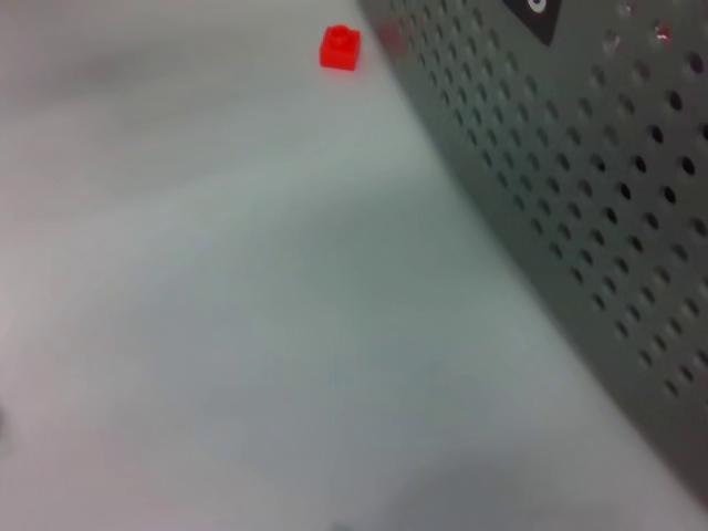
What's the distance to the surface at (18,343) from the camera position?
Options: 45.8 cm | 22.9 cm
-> 22.9 cm
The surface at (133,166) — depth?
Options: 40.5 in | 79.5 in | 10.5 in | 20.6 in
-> 10.5 in
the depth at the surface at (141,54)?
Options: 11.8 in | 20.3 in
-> 11.8 in
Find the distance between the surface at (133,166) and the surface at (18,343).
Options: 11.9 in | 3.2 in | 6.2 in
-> 3.2 in
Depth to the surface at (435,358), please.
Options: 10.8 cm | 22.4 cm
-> 22.4 cm
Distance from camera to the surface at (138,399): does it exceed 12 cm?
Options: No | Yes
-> Yes
